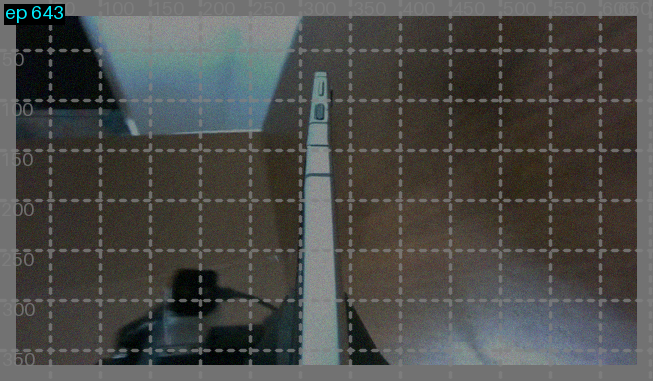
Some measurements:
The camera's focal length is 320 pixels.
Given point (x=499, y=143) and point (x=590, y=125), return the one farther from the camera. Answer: point (x=499, y=143)
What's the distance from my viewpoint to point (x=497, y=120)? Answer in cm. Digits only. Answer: 25.2
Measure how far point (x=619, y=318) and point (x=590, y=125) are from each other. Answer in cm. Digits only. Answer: 11.8
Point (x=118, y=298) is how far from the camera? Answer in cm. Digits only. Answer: 78.1
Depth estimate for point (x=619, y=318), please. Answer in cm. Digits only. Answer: 18.7
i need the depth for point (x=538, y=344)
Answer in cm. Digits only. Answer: 23.3
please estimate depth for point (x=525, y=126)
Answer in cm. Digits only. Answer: 23.1
